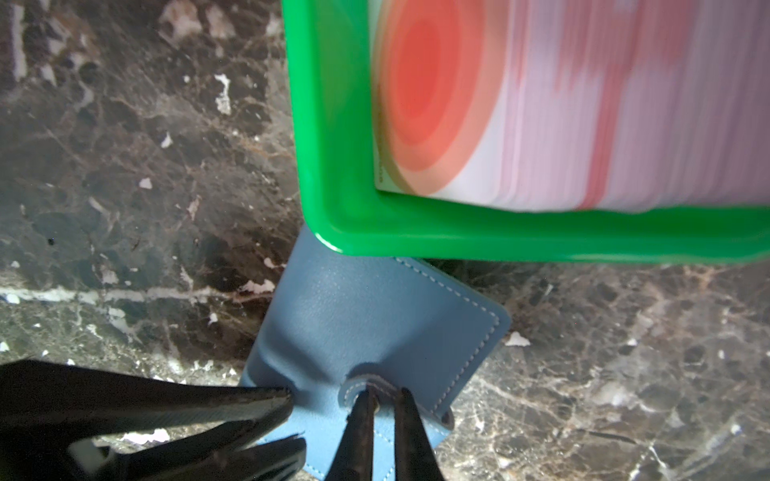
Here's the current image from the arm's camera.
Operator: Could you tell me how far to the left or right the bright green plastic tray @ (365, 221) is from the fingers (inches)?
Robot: That's 0.2 in to the left.
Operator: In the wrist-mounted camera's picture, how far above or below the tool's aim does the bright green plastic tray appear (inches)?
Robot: A correction of 2.5 in up.
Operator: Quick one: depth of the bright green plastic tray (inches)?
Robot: About 2.6 in.
